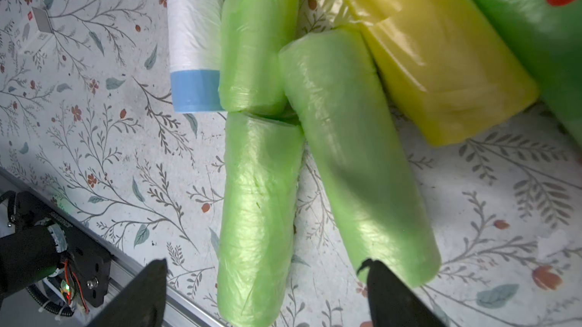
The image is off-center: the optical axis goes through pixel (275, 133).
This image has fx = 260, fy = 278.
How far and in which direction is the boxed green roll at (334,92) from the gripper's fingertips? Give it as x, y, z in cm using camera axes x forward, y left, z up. (4.1, -3.4, 6.9)
